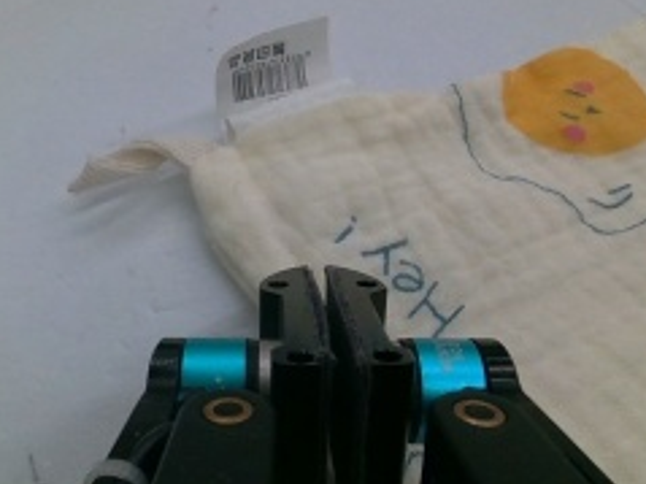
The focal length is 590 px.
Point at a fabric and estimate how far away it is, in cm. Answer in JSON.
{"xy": [579, 201], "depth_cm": 13.2}
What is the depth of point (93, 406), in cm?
11.2
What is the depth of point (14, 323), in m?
0.121
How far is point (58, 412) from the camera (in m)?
0.111
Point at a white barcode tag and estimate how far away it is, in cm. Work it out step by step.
Position in the image: (274, 66)
Opposite edges: (261, 37), (283, 95)
Size in pixels = √((283 - 261)² + (95 - 37)²) = 62 px
Actual size ≈ 1.6 cm
Depth = focal length × actual size / size in pixels = 590 × 1.6 / 62 = 15.2 cm
